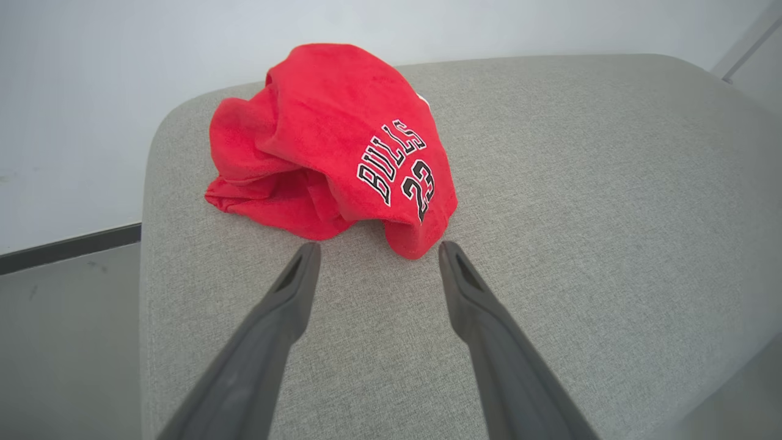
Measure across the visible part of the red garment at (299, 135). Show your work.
Actual size ≈ 14.8 cm
Opposite edges: (212, 118), (449, 165)
Apparent size = √((449 − 212)² + (165 − 118)²) = 242 px
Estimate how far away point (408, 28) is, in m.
0.436
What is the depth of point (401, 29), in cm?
43.7
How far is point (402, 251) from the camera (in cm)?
19.6
